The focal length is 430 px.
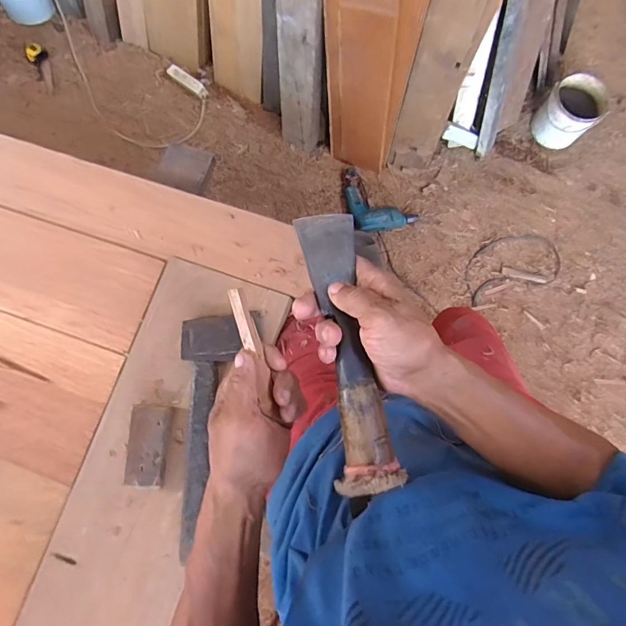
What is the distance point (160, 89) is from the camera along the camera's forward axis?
1.523 m

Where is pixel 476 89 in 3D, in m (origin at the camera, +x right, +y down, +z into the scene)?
(0.508, -0.693, 1.260)

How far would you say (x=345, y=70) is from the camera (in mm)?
1116

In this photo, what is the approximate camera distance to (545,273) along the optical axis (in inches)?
55.48

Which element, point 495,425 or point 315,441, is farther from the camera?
point 315,441

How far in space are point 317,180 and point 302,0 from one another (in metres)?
0.560

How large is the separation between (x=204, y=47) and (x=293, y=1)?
1.978 feet

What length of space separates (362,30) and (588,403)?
1.260 m

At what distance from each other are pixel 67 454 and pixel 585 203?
167.6cm

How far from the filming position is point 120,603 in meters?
0.601

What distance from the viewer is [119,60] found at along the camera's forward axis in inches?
60.46

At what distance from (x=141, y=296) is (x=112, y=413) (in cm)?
17.7

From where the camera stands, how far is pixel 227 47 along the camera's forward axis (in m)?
1.404

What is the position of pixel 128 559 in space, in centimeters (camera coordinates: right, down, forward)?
(-24.8, 32.9, 60.8)

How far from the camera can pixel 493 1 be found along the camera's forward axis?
2.924ft

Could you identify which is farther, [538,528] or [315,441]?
[315,441]

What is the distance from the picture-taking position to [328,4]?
957mm

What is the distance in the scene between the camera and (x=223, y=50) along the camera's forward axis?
141.9 centimetres

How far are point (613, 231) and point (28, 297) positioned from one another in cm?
172.4

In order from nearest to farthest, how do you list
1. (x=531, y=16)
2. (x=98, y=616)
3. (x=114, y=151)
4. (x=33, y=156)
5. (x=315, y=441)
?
1. (x=315, y=441)
2. (x=98, y=616)
3. (x=33, y=156)
4. (x=531, y=16)
5. (x=114, y=151)

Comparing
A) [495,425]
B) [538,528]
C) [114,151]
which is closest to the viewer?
[538,528]

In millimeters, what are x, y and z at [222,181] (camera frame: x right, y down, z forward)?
(-304, -450, 1434)
